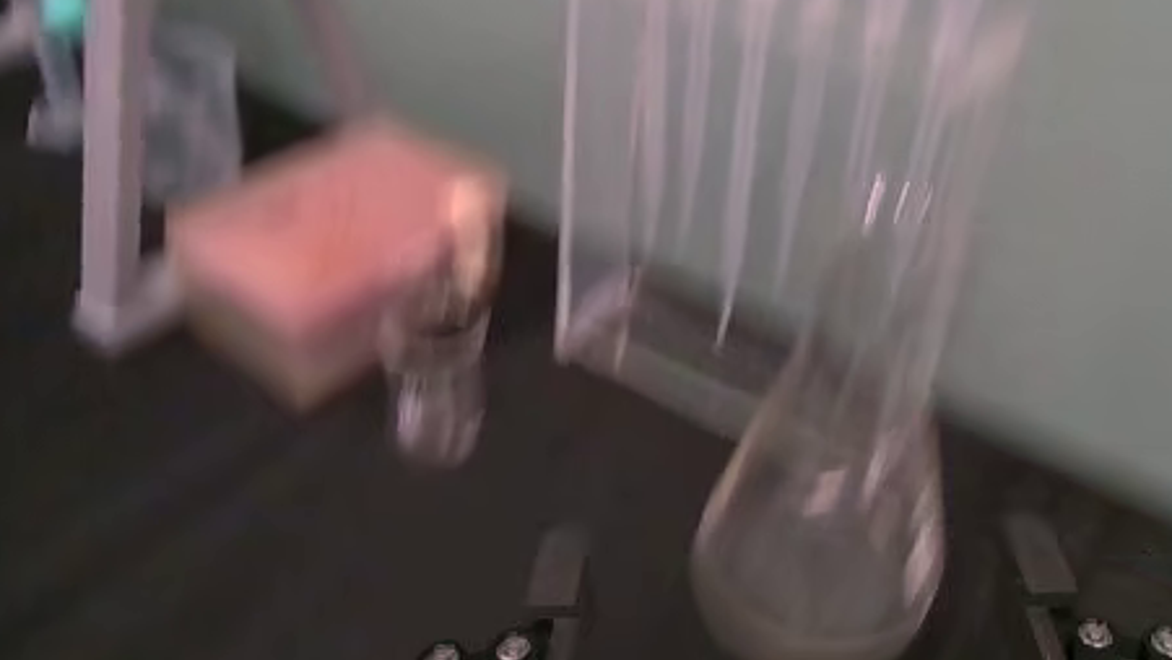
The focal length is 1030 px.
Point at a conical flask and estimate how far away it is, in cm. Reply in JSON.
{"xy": [819, 539], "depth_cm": 36.7}
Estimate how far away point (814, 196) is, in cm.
73.8
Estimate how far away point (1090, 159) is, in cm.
64.7
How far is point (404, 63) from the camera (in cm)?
94.5
